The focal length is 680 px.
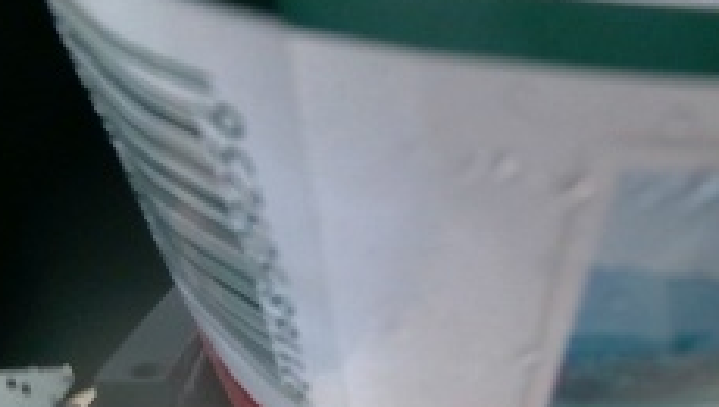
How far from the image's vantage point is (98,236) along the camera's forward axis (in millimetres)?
1260

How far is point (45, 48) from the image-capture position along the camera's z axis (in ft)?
3.734

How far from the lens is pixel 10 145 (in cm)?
114.7

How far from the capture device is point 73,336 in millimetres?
1281

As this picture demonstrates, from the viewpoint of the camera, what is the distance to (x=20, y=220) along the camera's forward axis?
1.183 m

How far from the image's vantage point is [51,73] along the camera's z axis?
115.3 cm

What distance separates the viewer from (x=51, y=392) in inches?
14.08

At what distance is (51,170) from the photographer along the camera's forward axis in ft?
3.904

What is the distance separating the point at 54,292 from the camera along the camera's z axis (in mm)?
1243
